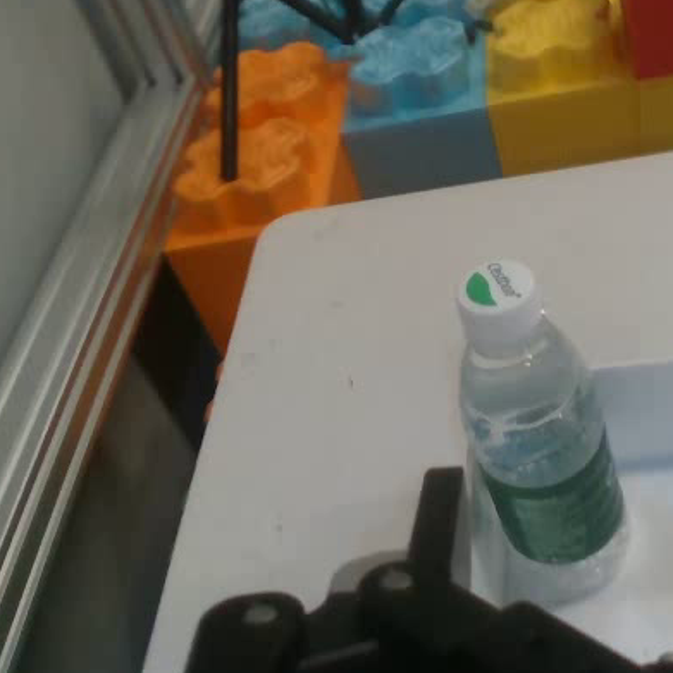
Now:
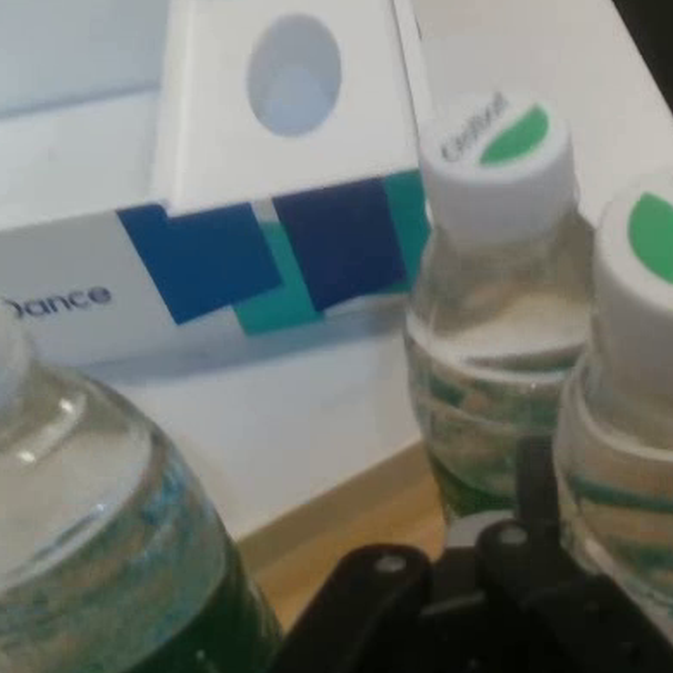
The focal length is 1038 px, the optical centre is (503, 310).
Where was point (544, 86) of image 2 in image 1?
out of view
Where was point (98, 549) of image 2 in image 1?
out of view
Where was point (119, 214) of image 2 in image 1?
out of view
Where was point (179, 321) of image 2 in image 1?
out of view
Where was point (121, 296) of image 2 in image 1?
out of view
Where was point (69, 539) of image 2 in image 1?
out of view
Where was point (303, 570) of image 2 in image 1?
out of view
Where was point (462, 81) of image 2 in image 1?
out of view
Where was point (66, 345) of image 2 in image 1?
out of view
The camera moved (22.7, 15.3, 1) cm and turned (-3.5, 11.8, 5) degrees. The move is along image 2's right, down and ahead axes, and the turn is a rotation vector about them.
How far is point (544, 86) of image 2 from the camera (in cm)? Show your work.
Same point in image 1: out of view, so can't triangulate
Depth by eye ≈ 54.0 cm
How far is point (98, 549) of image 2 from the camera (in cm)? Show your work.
Same point in image 1: out of view, so can't triangulate
Depth by eye ≈ 21.6 cm
